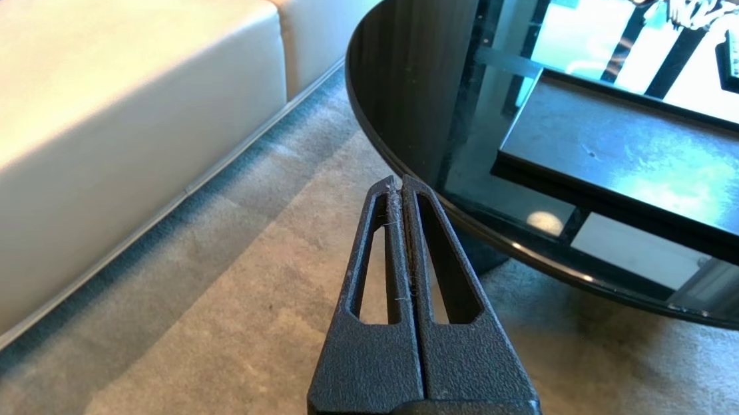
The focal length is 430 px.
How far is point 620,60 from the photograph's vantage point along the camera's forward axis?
774 millimetres

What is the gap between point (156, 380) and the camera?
0.79m

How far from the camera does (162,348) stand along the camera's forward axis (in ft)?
2.73

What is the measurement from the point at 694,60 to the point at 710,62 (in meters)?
0.03

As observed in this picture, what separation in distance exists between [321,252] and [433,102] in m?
0.49

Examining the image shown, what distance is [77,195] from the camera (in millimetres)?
695

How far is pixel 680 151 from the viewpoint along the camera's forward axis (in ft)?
1.92

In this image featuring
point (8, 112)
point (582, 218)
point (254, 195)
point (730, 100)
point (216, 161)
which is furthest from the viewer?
point (254, 195)

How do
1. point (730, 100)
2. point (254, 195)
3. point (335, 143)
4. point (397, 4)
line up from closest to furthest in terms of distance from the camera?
point (730, 100), point (397, 4), point (254, 195), point (335, 143)

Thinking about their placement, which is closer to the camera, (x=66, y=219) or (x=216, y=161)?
(x=66, y=219)

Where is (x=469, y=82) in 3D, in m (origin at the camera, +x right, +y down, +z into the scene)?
(0.158, -0.197, 0.696)

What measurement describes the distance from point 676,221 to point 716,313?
11.2 cm

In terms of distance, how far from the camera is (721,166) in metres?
0.57

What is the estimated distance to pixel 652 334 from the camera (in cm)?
88.9

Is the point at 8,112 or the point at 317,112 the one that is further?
the point at 317,112

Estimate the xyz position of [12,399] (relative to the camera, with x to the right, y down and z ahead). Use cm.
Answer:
(-64.5, 34.7, 76.6)

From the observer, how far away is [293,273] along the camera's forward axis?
38.09 inches

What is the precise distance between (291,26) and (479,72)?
0.53m

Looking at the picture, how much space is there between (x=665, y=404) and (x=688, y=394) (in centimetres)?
5.3

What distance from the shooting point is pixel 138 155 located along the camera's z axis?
77.4 cm

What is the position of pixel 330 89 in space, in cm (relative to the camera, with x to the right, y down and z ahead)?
(-13.1, -39.3, 146.2)

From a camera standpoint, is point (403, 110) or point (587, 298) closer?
point (403, 110)

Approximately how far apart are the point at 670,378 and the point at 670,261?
1.689 ft
